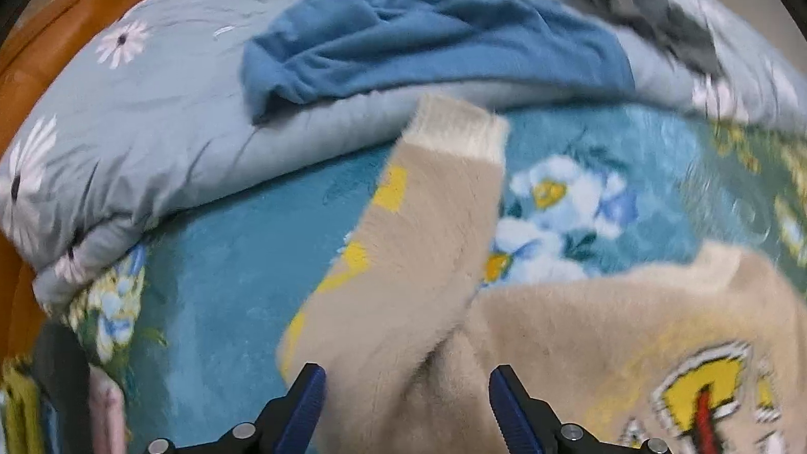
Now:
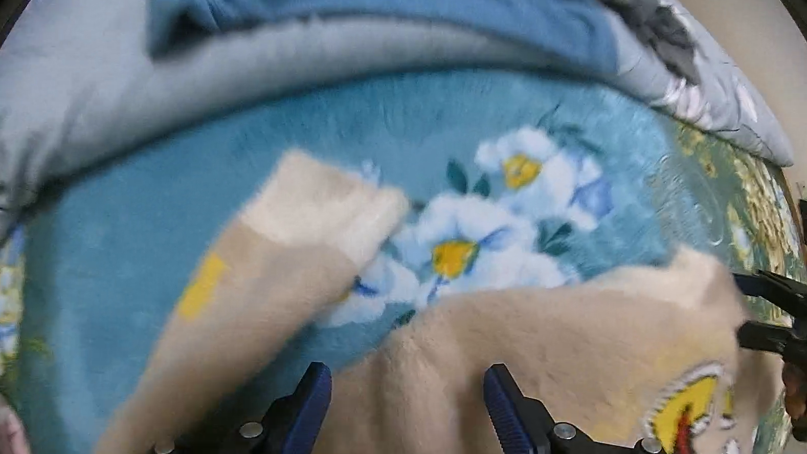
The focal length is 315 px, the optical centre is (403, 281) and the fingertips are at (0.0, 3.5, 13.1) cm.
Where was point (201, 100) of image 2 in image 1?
[297, 155]
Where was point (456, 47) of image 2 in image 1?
[487, 96]
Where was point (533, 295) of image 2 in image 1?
[547, 287]
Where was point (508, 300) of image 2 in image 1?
[526, 291]
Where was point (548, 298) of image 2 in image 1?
[559, 288]
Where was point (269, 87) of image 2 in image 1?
[347, 145]
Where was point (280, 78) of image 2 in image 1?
[355, 138]
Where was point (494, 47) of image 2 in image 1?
[518, 91]
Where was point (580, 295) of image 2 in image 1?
[586, 284]
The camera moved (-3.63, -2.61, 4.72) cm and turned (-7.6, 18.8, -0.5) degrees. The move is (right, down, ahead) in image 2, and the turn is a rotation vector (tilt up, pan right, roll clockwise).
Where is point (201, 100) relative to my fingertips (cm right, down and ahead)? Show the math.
Same point in image 1: (297, 155)
Lens distortion: too large to triangulate
Depth by eye ≈ 14.2 cm
Right of the camera ≈ -12.6 cm
Down from the camera ≈ -11.2 cm
From the fingertips = (right, down, depth) - fingertips = (-12.6, -11.2, 14.2) - (0.0, 3.5, 13.1) = (-12.6, -14.7, 1.1) cm
If I closed now, would that point be between the fingertips? no
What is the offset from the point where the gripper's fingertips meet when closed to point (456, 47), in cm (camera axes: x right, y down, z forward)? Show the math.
Same point in image 1: (487, 96)
Lens distortion: too large to triangulate
Depth by eye ≈ 16.7 cm
Right of the camera ≈ 3.6 cm
Down from the camera ≈ -15.7 cm
From the fingertips = (right, down, depth) - fingertips = (3.6, -15.7, 16.7) - (0.0, 3.5, 13.1) = (3.6, -19.2, 3.6) cm
If I closed now, would that point be between the fingertips? no
